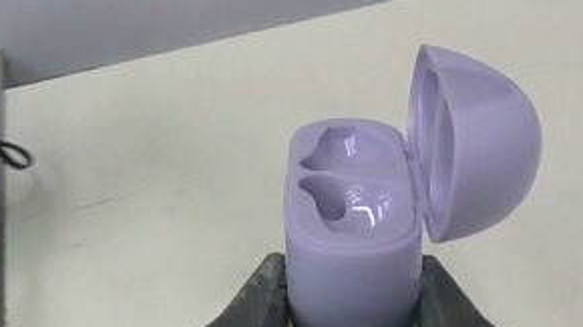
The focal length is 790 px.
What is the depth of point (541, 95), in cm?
62.6
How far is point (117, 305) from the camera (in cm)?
47.6
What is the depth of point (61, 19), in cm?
76.9
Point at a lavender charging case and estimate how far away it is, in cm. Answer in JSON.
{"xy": [362, 185], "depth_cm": 11.5}
